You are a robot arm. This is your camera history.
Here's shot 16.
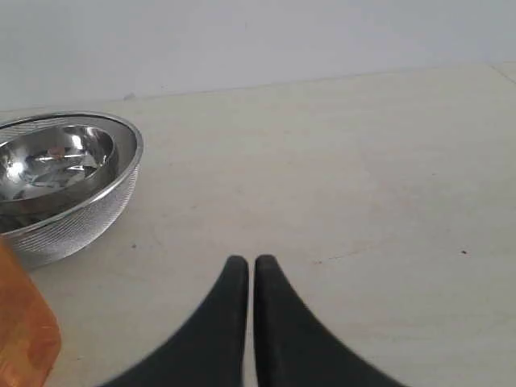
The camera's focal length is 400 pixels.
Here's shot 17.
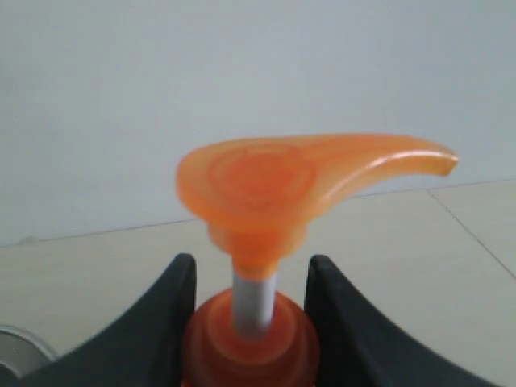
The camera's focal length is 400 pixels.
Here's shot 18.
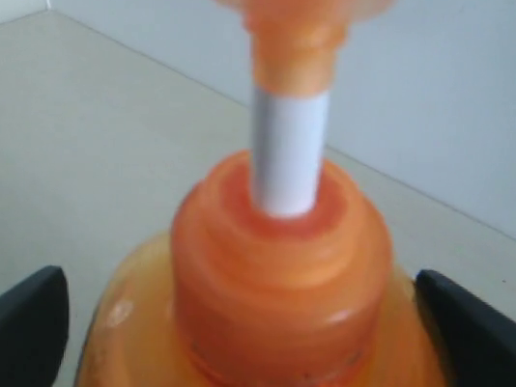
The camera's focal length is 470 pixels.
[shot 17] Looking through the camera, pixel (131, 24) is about 42.1cm away.
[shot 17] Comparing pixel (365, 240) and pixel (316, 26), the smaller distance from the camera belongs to pixel (316, 26).
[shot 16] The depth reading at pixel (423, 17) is 60.8cm.
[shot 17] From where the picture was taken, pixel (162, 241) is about 55.6cm away.
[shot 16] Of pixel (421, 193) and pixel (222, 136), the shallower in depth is pixel (421, 193).
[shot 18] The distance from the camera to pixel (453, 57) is 36.8cm.
